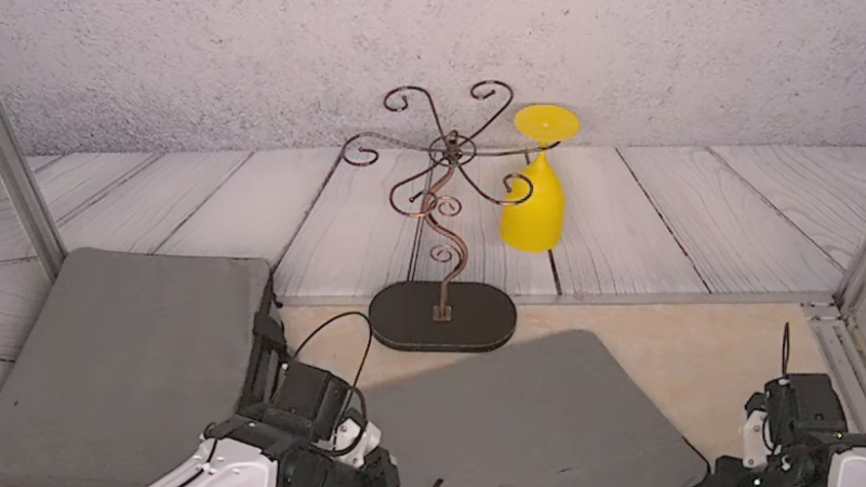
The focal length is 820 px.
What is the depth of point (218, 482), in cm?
60.2
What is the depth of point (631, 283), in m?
1.261
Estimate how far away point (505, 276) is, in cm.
124.8
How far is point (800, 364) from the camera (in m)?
1.162
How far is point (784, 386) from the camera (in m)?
0.794
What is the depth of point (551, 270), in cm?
124.0
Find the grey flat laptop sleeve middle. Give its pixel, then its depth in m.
(102, 390), 1.027 m
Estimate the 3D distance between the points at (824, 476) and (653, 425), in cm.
38.0
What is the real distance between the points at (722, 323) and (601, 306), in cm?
17.9
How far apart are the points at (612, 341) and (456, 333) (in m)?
0.228
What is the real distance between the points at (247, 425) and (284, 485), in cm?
6.2
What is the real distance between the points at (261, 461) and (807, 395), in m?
0.509
